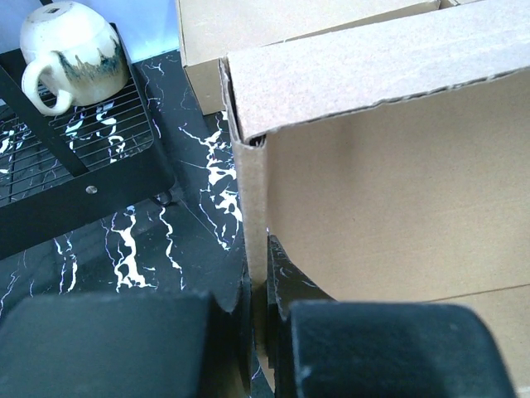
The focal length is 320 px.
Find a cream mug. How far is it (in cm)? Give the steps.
Pixel: (72, 51)
Endpoints: (25, 68), (118, 39)
Span in pixels = √((118 − 25)² + (68 − 39)²) = 97 px
Actual span ≈ 9.9 cm
Distance = focal length × actual span ÷ span in pixels = 320 × 9.9 ÷ 97 = 32.7 cm
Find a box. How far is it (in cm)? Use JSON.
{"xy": [433, 225], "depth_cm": 19.0}
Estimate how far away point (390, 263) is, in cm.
19.9
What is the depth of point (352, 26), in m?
0.316
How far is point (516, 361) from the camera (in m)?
0.189
